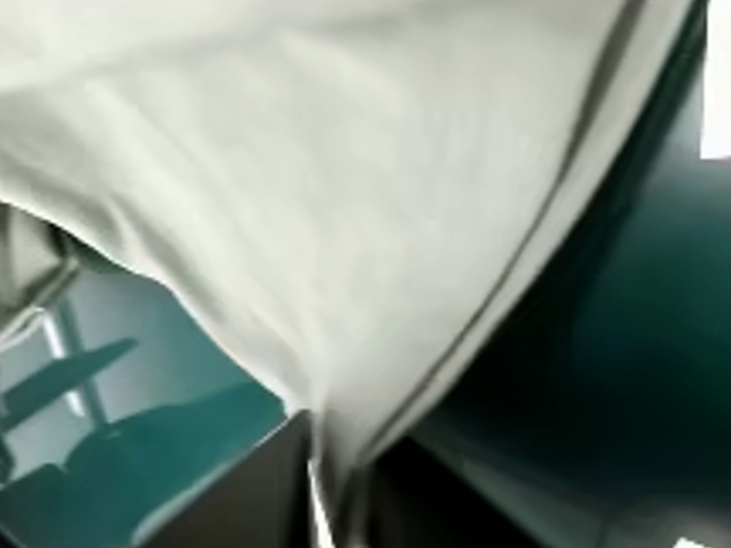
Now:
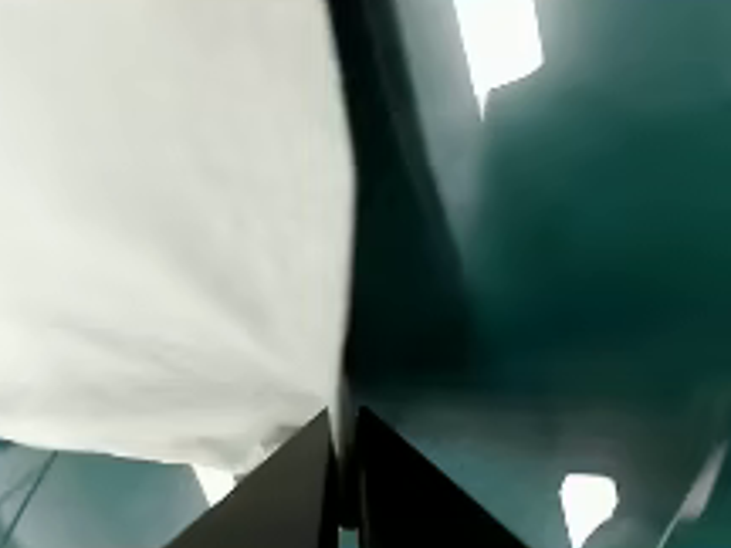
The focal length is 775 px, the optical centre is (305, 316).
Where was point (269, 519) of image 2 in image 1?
on the gripper
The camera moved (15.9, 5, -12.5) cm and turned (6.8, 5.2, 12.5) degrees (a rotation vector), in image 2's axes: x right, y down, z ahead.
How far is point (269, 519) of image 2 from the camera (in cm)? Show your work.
In image 1: it moves with the camera, so can't triangulate
Depth ~ 11.1 cm
